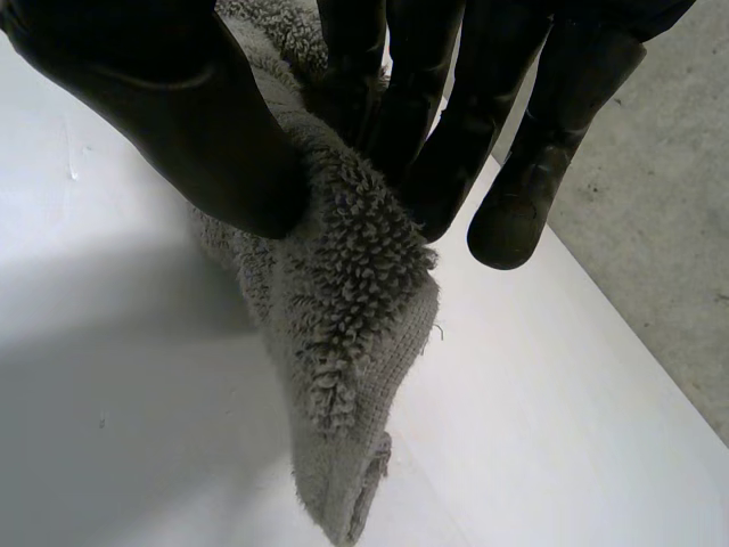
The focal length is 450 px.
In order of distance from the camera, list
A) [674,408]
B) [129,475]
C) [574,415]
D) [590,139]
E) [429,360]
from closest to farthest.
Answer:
[129,475] → [429,360] → [574,415] → [674,408] → [590,139]

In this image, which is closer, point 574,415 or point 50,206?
point 50,206

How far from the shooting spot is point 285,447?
5.77 inches

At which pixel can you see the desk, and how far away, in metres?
(537, 432), 0.265 metres

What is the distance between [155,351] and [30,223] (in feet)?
0.182

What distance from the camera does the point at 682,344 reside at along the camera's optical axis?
58.0 cm

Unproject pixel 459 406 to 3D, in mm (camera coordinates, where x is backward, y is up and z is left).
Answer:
(-230, -70, -51)

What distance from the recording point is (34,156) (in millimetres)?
154

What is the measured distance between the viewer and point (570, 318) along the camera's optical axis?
0.442 metres

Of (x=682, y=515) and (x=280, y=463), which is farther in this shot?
(x=682, y=515)

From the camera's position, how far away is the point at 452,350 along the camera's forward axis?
257 mm

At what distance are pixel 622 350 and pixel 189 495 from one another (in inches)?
20.24

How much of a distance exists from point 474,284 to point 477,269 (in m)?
0.028

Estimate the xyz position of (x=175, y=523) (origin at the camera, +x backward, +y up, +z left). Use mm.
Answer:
(-114, -65, 47)

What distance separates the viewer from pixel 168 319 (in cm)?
14.6

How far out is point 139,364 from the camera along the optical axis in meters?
0.132

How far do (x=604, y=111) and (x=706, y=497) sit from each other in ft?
1.509

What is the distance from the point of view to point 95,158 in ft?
0.553

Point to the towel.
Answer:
(353, 284)
